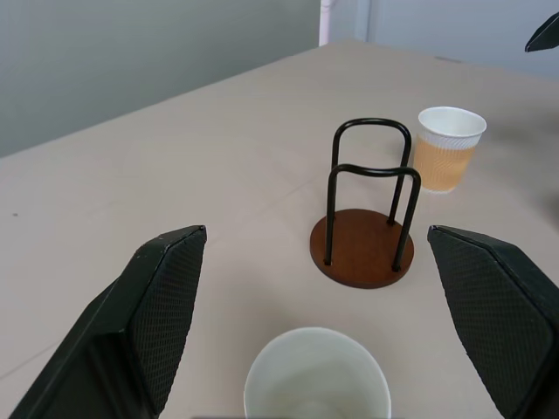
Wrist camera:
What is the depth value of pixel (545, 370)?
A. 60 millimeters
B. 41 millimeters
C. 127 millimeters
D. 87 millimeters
A
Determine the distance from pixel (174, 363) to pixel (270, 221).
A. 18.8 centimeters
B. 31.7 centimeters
B
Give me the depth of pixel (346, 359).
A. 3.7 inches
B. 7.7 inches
B
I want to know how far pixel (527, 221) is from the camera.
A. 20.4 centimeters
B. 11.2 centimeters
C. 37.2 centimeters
C
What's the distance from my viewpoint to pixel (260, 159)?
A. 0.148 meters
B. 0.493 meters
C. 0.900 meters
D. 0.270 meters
B
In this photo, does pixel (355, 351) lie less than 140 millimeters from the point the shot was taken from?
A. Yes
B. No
B
